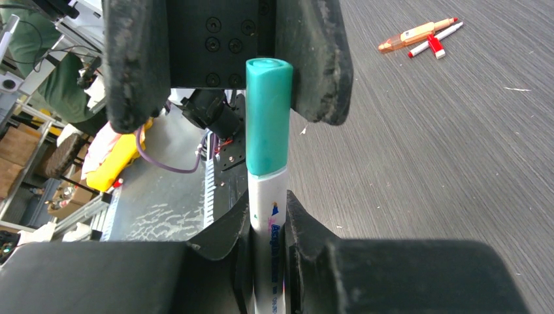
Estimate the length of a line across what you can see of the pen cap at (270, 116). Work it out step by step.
Real size ~ 1.1 cm
Edge pixels: (246, 116), (289, 117)
Size in pixels = sqrt((289 - 246)**2 + (117 - 116)**2) = 43 px
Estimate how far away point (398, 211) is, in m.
0.345
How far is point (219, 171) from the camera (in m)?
0.578
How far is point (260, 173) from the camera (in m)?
0.081
